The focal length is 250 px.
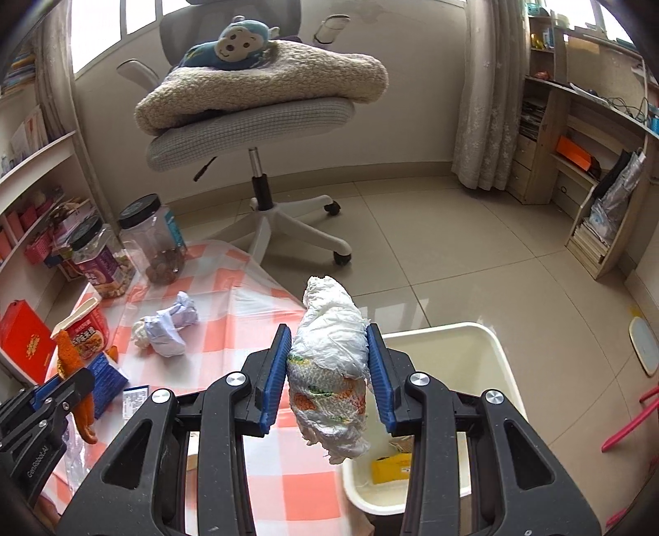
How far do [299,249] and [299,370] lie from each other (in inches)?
31.90

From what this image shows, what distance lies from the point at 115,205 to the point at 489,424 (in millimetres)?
1685

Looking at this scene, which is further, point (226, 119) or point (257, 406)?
point (226, 119)

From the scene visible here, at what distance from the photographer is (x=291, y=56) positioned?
37.3cm

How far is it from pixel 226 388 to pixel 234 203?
130.9cm

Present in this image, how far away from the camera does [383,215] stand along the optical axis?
3.365ft

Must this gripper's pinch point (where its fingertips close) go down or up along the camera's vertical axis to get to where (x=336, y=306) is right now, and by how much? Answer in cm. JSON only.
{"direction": "up", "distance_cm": 2.0}

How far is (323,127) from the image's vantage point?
46.5 centimetres

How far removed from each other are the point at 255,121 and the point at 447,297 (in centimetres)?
66.7

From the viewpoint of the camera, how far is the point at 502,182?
1065mm

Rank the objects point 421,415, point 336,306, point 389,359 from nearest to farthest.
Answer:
point 421,415 < point 389,359 < point 336,306

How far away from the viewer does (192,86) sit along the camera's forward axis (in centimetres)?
33.5

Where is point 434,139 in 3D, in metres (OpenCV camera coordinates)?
(0.572, -0.709, 1.174)

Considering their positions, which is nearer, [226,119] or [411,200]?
[226,119]

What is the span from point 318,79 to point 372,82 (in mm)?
126

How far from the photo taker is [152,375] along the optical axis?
0.942 feet

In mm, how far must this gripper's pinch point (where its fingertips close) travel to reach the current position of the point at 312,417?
45

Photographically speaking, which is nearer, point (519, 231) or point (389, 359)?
point (389, 359)

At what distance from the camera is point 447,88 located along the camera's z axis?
97.3 centimetres

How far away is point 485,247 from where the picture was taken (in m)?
0.84

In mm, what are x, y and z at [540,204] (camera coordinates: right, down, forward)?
(1254, -386, 1079)

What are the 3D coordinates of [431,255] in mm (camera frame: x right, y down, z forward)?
(353, -50, 831)

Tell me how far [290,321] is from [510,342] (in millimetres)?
604

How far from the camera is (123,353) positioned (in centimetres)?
31.2

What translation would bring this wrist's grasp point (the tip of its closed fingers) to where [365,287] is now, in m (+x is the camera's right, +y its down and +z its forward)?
(0.105, 0.017, 0.617)

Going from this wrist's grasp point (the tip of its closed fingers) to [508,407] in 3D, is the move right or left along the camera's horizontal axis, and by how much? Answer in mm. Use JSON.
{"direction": "right", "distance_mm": 56}

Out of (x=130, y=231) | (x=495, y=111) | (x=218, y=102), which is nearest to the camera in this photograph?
(x=130, y=231)
